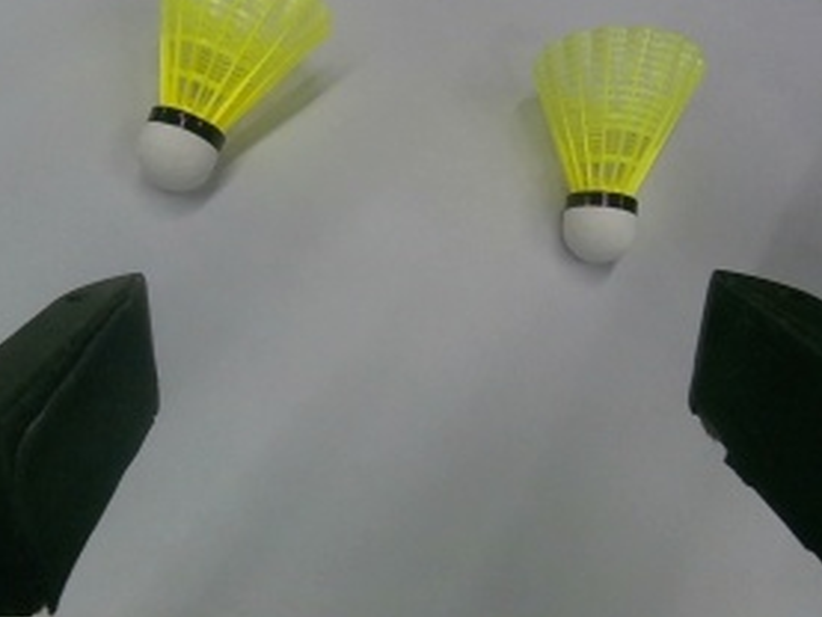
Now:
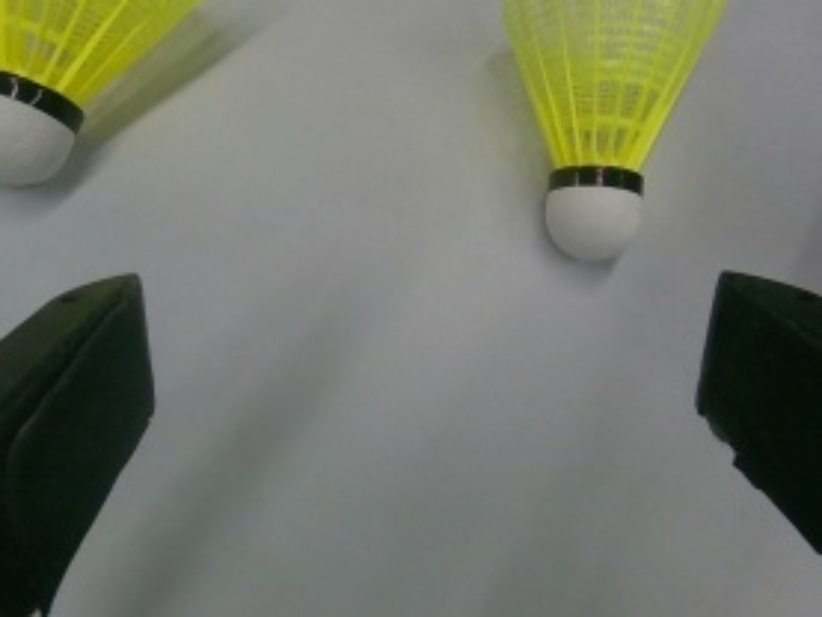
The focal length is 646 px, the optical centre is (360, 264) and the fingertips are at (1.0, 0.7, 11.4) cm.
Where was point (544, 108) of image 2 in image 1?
[564, 146]
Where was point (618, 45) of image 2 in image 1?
[622, 103]
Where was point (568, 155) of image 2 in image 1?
[581, 182]
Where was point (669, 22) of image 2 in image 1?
[659, 87]
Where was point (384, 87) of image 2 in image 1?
[439, 124]
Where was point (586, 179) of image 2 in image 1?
[594, 201]
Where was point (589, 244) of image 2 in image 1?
[595, 251]
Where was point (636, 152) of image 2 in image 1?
[633, 182]
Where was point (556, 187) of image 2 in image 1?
[572, 206]
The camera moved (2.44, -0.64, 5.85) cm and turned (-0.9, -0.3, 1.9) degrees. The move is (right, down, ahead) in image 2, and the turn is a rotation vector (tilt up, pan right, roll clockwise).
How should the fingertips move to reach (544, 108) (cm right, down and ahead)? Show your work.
Match in image 1: (564, 146)
Lens distortion: small
Corrected for the turn = (564, 146) rotated by (0.9, 0.3, -1.9) degrees = (564, 128)
Shift in x = 564 - 544 = 20 px
Pixels from centre = 564 - 360 = 204 px
Depth = (focal length × move right - pixels from centre × move ahead) / shift = (646 × 2.44 - 204 × 5.85) / 20 = (1576.24 - 1193.4) / 20 = 382.84 / 20 = 19.1 cm
Right of the camera = (x - centre x) × depth / focal length = (544 - 360) × 19.1 / 646 = 5.4 cm
Down from the camera = (y - centre y) × depth / focal length = (108 - 264) × 19.1 / 646 = -4.6 cm
Offset = (right, down, depth) - fingertips = (5.4, -4.6, 19.1) - (1.0, 0.7, 11.4) = (4.4, -5.3, 7.7) cm
If I closed now, would that point be between the fingertips? no
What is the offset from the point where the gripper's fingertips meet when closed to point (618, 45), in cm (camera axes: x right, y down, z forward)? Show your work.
Match in image 1: (622, 103)
Lens distortion: small
Corrected for the turn = (622, 103) rotated by (0.9, 0.3, -1.9) degrees = (621, 83)
Shift in y = 83 - 45 = 38 px
Pixels from centre = 83 - 264 = -181 px
Depth = (focal length × move down - pixels from centre × move ahead) / shift = (646 × (-0.64) - (-181) × 5.85) / 38 = (-413.44 - (-1058.85)) / 38 = 645.41 / 38 = 17.0 cm
Right of the camera = (x - centre x) × depth / focal length = (618 - 360) × 17.0 / 646 = 6.8 cm
Down from the camera = (y - centre y) × depth / focal length = (45 - 264) × 17.0 / 646 = -5.8 cm
Offset = (right, down, depth) - fingertips = (6.8, -5.8, 17.0) - (1.0, 0.7, 11.4) = (5.8, -6.5, 5.6) cm
If I closed now, would that point be between the fingertips? no
